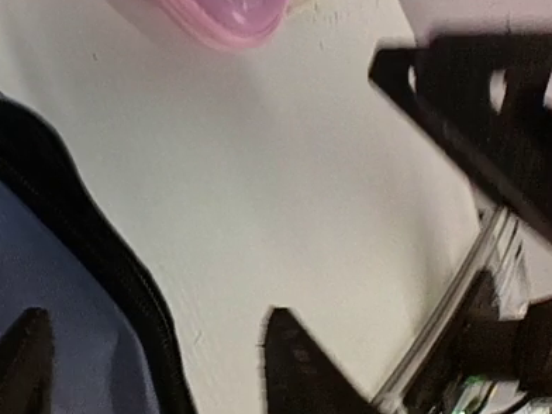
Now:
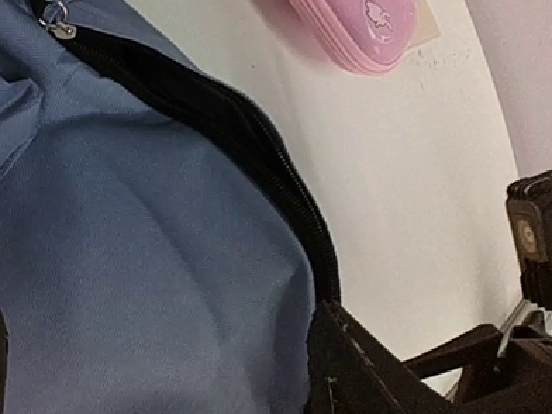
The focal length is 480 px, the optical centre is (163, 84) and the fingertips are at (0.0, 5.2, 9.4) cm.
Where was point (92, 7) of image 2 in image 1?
out of view
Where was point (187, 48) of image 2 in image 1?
[3, 49]
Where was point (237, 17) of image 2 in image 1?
[70, 1]
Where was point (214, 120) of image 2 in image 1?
[2, 148]
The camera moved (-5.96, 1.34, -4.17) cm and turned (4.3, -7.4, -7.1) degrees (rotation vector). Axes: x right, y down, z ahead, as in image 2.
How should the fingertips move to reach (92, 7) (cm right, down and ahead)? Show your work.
Same point in image 1: out of view, so can't triangulate
Estimated depth ~ 20.6 cm
Right of the camera = (x - centre x) * depth / focal length = (92 - 163) * 20.6 / 480 = -3.0 cm
Down from the camera = (y - centre y) * depth / focal length = (7 - 84) * 20.6 / 480 = -3.3 cm
Offset = (right, down, depth) - fingertips = (-3.0, -3.3, 20.6) - (0.0, 5.2, 9.4) = (-3.0, -8.5, 11.2) cm
Between the fingers? no
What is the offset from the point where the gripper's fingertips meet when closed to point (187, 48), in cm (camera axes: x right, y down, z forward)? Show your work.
Same point in image 1: (3, 49)
Lens distortion: small
Corrected for the turn = (3, 49) rotated by (-4.3, 7.4, 7.1) degrees = (73, 71)
Parallax in x = 73 - 187 = -114 px
Pixels from centre = 73 - 163 = -90 px
Depth = (focal length * move right - pixels from centre * move ahead) / parallax = (480 * (-5.96) - (-90) * (-4.17)) / (-114) = (-2860.8 - 375.3) / (-114) = -3236.1 / (-114) = 28.4 cm
Right of the camera = (x - centre x) * depth / focal length = (187 - 163) * 28.4 / 480 = 1.4 cm
Down from the camera = (y - centre y) * depth / focal length = (48 - 84) * 28.4 / 480 = -2.1 cm
Offset = (right, down, depth) - fingertips = (1.4, -2.1, 28.4) - (0.0, 5.2, 9.4) = (1.4, -7.3, 19.0) cm
Between the fingers? no
